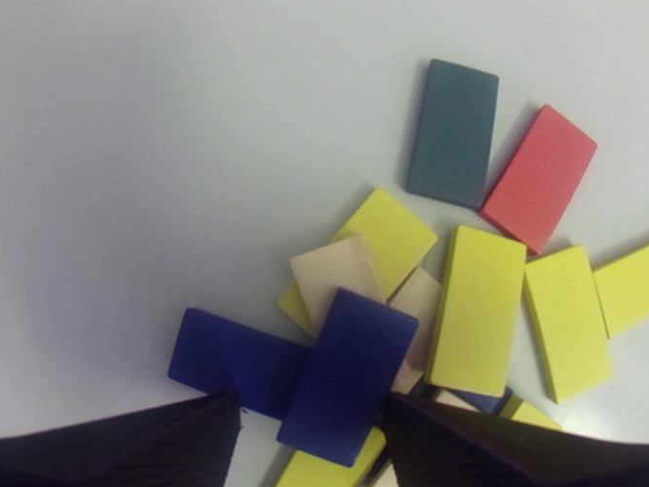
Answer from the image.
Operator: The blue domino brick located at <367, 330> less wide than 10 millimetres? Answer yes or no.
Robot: no
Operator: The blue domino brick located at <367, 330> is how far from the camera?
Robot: 104 millimetres
